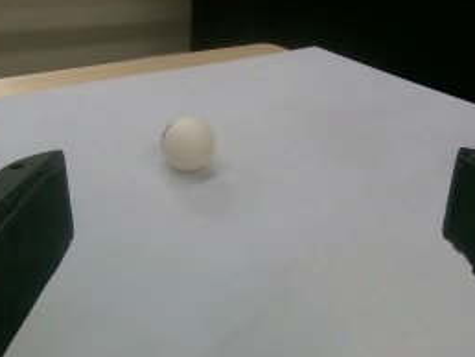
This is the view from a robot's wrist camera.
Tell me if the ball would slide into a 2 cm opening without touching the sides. no
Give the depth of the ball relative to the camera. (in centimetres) 28.1 cm
